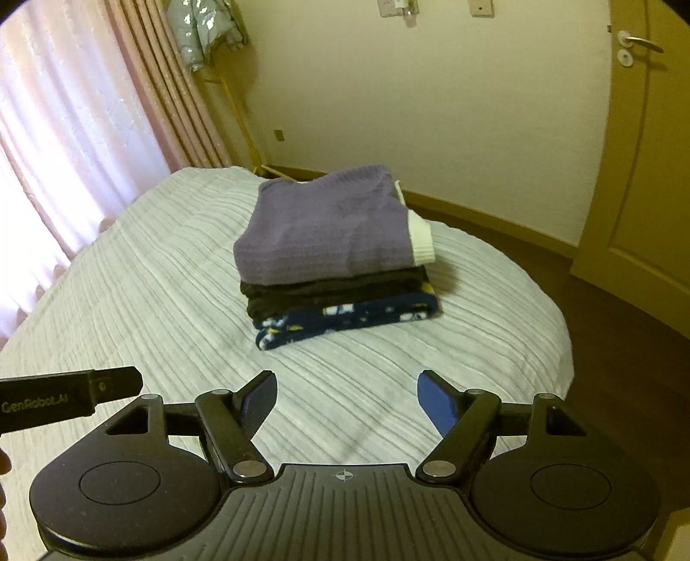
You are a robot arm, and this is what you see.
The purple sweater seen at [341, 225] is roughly 28.1 cm across.
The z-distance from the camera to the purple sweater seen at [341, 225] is 50.0 cm.
